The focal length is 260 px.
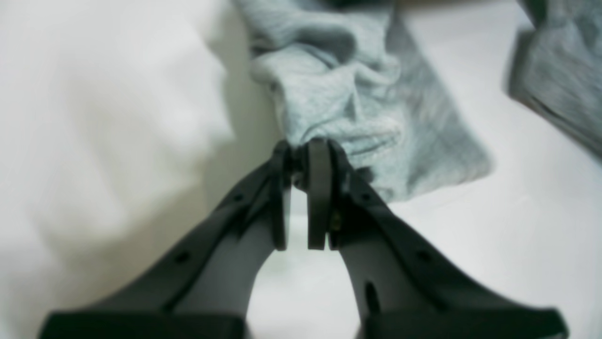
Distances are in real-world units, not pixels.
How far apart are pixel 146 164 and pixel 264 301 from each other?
121 mm

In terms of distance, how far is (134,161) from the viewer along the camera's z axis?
0.178 m

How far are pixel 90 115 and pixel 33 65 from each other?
0.074 metres

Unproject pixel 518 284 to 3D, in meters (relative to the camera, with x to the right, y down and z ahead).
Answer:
(0.119, 0.063, 0.142)

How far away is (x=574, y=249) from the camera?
0.463ft

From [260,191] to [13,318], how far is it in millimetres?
220

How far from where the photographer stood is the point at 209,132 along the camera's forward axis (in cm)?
17.5

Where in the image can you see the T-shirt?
[357, 108]

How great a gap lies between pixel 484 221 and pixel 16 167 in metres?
0.322

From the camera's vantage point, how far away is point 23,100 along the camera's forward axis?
194 millimetres

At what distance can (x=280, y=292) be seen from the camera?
0.154 meters

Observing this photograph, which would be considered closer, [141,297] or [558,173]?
[141,297]

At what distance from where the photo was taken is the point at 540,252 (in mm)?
143

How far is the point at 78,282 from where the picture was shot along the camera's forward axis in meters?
0.168

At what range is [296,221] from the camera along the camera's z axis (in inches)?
6.29

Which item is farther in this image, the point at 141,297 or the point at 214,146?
the point at 214,146

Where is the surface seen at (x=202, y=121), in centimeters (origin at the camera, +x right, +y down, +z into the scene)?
(-7.2, -3.5, 17.7)

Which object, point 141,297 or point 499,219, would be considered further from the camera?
point 499,219
